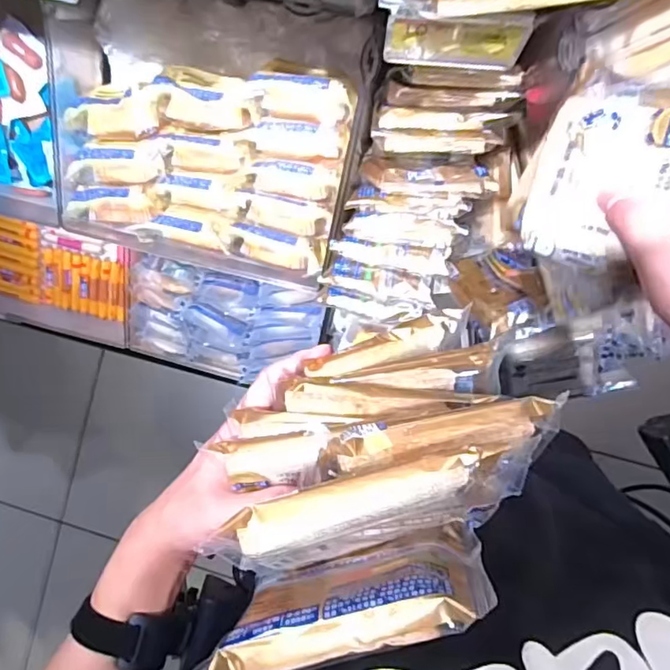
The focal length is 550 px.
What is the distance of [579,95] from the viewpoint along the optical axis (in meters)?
0.390

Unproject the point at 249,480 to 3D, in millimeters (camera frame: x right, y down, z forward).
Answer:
(-50, 84, 313)

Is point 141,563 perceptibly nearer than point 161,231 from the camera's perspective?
Yes

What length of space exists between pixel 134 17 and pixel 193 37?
0.204 feet

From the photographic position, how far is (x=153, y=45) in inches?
22.57

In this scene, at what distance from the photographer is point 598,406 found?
83.3 centimetres

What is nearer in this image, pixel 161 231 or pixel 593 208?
pixel 593 208

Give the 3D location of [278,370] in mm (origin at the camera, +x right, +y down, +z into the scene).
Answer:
(-37, 23, 353)

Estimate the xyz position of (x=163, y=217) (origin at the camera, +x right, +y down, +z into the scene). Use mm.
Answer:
(-186, -126, 582)

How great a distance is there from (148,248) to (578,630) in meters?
0.526

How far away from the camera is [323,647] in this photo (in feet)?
0.783

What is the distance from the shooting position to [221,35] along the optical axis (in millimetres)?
551

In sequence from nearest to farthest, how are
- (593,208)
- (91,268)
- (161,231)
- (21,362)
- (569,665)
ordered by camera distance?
1. (569,665)
2. (593,208)
3. (161,231)
4. (91,268)
5. (21,362)

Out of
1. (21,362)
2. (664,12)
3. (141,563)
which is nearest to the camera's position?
(141,563)

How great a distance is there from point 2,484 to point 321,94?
4.859ft

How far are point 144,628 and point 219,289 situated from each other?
520mm

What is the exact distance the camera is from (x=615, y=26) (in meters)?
0.479

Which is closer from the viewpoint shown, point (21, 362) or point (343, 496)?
point (343, 496)

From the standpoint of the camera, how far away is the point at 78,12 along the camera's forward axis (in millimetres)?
540

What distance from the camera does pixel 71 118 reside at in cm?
53.5

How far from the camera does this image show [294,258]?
1.924 ft

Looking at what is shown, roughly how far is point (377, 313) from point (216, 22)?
32.5cm

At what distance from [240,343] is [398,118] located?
397 mm
